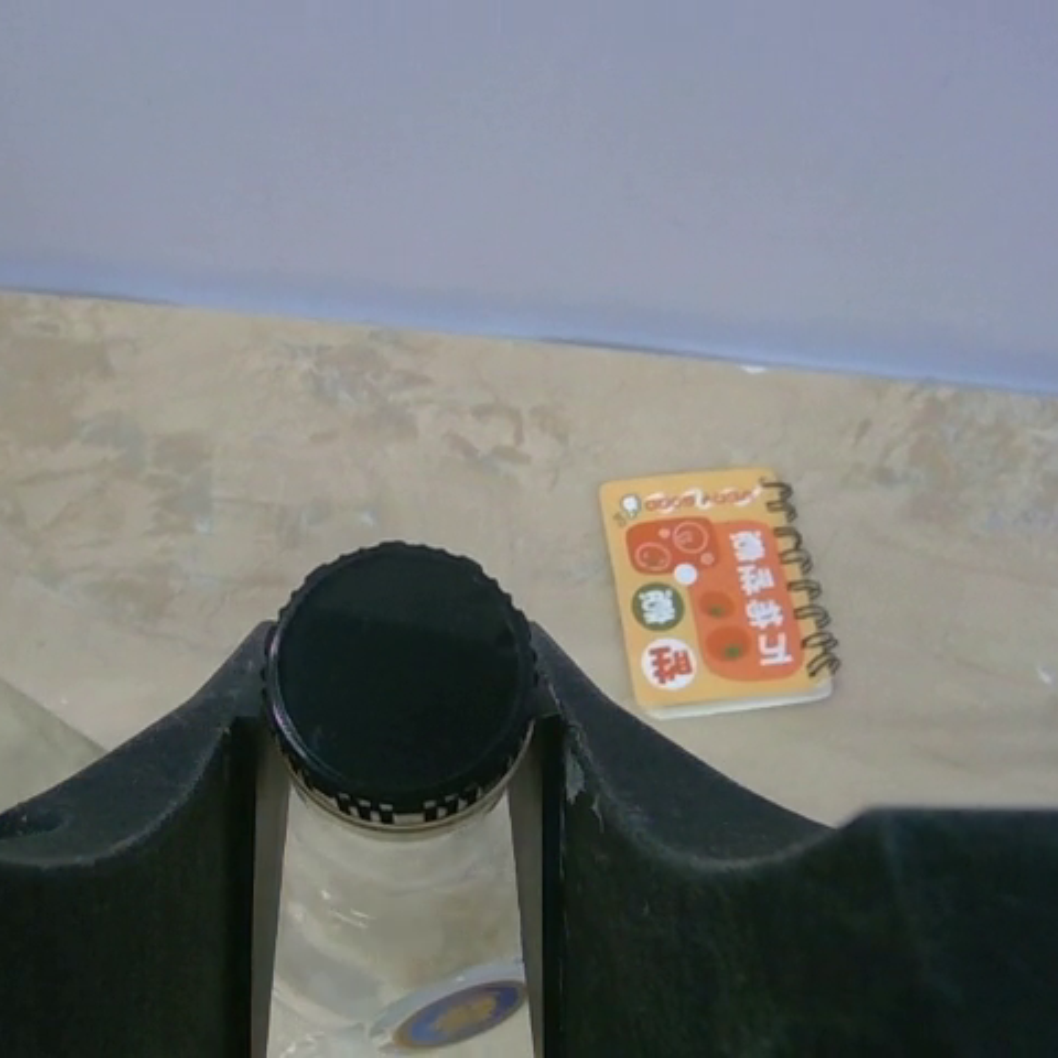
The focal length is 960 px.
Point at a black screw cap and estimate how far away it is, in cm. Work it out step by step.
Position in the image: (402, 673)
Endpoints: (401, 543), (401, 816)
Span in pixels = 816 - 543 = 273 px
Physical span: about 2.9 cm
Depth = focal length * physical span / span in pixels = 960 * 2.9 / 273 = 10.2 cm
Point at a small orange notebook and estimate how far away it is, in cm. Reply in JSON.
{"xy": [717, 591], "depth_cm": 40.9}
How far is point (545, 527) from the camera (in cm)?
43.5
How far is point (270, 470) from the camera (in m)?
0.454
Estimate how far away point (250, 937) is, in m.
0.098
